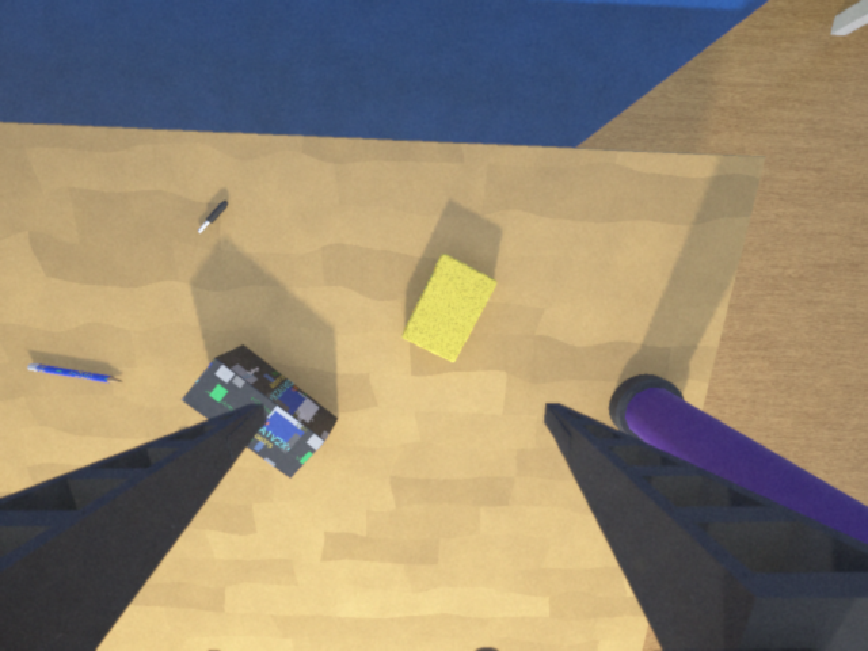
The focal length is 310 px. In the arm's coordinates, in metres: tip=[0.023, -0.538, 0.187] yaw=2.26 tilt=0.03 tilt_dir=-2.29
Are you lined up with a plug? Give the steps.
Plug: pixel (214, 214)
Spot straight below the gripper: (423, 308)
Gap right in the picture ≈ -0.242 m
Gap up in the picture ≈ 0.105 m
Picture right, in the arm's axes = (cos(yaw), sin(yaw)) = (cos(2.26), sin(2.26)) = (-0.636, 0.772)
Picture up, in the arm's axes = (-sin(yaw), cos(yaw)) = (-0.772, -0.636)
Move = gap right * picture right + gap up * picture up = -0.242 * (-0.636, 0.772) + 0.105 * (-0.772, -0.636) = (0.073, -0.254) m
Target = tip + move = (0.023, -0.538) + (0.073, -0.254) = (0.096, -0.792) m
Length of the move = sqrt(0.073^2 + (-0.254)^2) = 0.264 m
Lined up (within 0.02 m)? 0.264 >= 0.02, so no
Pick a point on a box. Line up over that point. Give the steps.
Box: pixel (281, 398)
Spot straight below the gripper: (423, 308)
Gap right in the picture ≈ -0.171 m
Gap up in the picture ≈ -0.107 m
Picture right, in the arm's axes = (cos(yaw), sin(yaw)) = (cos(2.26), sin(2.26)) = (-0.636, 0.772)
Picture up, in the arm's axes = (-sin(yaw), cos(yaw)) = (-0.772, -0.636)
Move = gap right * picture right + gap up * picture up = -0.171 * (-0.636, 0.772) + (-0.107) * (-0.772, -0.636) = (0.191, -0.064) m
Target = tip + move = (0.023, -0.538) + (0.191, -0.064) = (0.214, -0.602) m
Length of the move = sqrt(0.191^2 + (-0.064)^2) = 0.201 m
Lined up before the move (within 0.02 m)? 0.201 >= 0.02, so no
